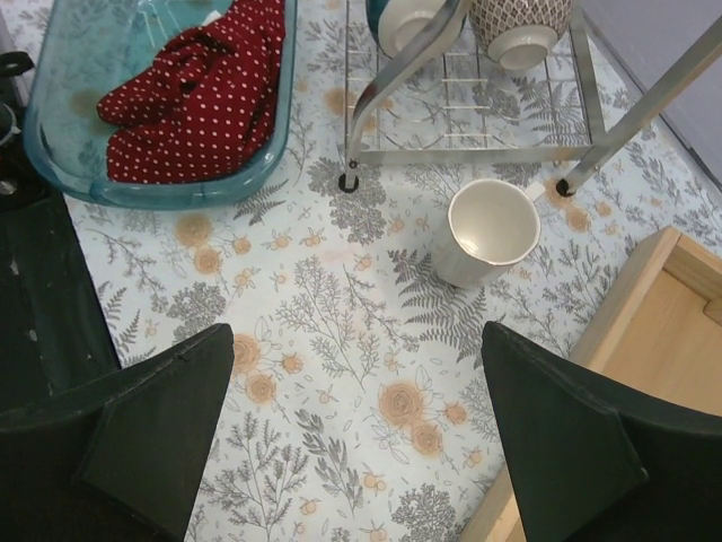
Q: From the camera's view, does the white cup add to the count of things on the gripper's right side?
Options: no | yes
A: yes
Q: Drag the cloth at (196, 115) horizontally toward the nearest side edge of the frame. Which of its sides is at the front, right or left?
Options: right | left
A: left
Q: The white cup would fall on which page of a book spread, left or right, if the image is printed mirrored?
Options: left | right
A: left
